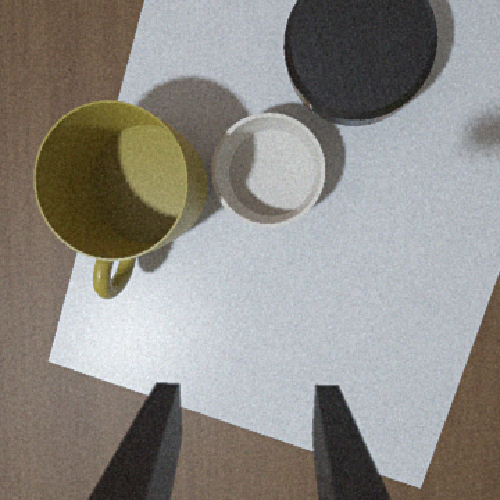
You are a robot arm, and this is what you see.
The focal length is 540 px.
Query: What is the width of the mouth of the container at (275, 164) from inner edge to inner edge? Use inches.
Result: 2.4
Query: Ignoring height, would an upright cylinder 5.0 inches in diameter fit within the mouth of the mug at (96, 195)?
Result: Nope.
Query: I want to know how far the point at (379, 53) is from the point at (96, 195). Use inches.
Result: 7.7
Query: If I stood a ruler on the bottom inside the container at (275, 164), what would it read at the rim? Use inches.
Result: 1.0
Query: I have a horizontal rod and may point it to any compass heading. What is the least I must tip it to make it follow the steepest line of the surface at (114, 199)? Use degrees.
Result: 0
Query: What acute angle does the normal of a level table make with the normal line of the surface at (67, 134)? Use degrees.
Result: 89
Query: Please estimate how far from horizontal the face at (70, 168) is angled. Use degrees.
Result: 87
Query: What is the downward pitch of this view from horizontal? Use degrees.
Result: 81
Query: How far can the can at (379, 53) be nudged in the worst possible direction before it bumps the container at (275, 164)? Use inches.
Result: 0.4
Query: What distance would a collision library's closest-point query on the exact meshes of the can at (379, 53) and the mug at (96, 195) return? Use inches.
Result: 2.7
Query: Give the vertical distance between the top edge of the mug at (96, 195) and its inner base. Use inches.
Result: 2.5
